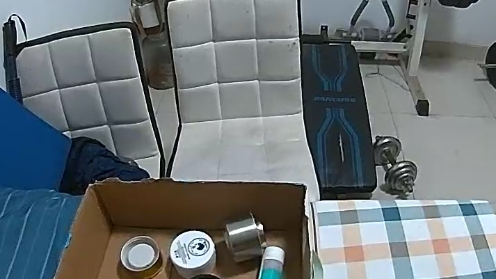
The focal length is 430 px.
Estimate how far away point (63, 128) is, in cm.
116.0
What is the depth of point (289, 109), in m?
1.361
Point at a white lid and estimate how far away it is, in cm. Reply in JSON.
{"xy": [140, 253], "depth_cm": 63.3}
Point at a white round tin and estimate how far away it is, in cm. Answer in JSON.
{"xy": [192, 251], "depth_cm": 62.3}
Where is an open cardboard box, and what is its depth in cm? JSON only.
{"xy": [75, 249], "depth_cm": 56.9}
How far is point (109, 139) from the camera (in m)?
1.209
